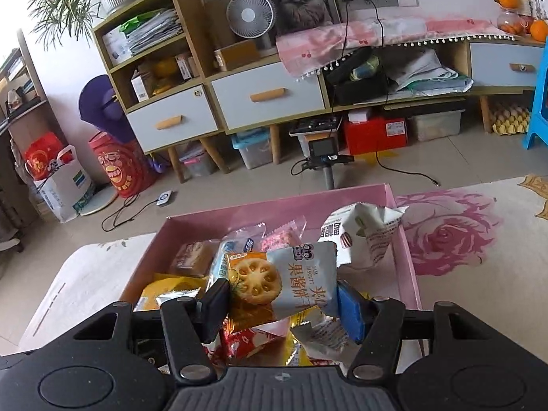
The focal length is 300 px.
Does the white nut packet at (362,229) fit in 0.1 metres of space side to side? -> yes
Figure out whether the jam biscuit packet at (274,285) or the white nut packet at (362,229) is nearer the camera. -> the jam biscuit packet
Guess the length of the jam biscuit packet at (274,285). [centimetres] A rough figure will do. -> 5 centimetres
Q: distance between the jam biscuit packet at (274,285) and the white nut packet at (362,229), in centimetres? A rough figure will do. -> 11 centimetres
